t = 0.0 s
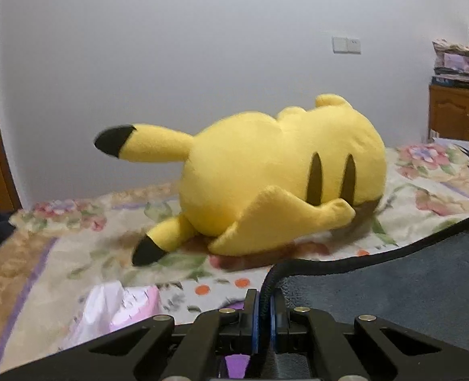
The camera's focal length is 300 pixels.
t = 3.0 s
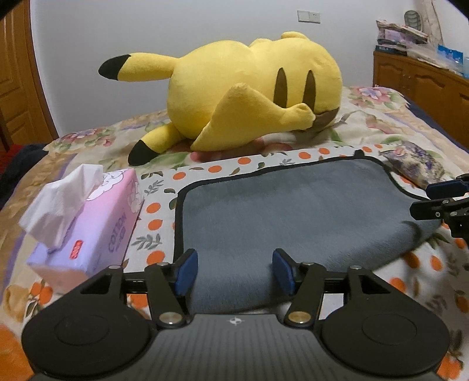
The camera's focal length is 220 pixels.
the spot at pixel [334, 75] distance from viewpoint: 37 cm
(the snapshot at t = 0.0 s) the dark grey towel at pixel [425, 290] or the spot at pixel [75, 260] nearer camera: The dark grey towel at pixel [425, 290]
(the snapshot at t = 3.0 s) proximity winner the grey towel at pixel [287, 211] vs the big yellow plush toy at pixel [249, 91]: The grey towel
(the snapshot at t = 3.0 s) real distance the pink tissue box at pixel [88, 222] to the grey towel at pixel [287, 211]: 21 cm
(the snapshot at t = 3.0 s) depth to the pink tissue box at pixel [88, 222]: 18 cm
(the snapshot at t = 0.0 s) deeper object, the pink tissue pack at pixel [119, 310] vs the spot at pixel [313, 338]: The pink tissue pack at pixel [119, 310]
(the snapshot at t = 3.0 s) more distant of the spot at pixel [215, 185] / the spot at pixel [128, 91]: The spot at pixel [128, 91]
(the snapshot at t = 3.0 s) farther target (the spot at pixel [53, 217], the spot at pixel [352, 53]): The spot at pixel [352, 53]
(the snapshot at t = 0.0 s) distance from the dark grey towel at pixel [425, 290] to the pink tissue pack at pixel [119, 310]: 30 cm
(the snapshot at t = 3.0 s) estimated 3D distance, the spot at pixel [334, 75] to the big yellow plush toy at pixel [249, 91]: 22 cm
